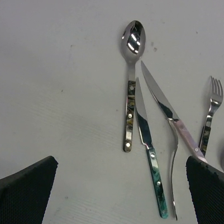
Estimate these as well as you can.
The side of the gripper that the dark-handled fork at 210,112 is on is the right.
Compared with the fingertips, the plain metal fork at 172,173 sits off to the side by 8cm right.
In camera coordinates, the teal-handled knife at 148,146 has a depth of 36cm.
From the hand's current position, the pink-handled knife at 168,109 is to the right.
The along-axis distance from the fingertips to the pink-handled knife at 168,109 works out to 20cm.
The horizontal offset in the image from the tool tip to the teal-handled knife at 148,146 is 4cm right.
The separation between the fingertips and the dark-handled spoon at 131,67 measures 26cm.
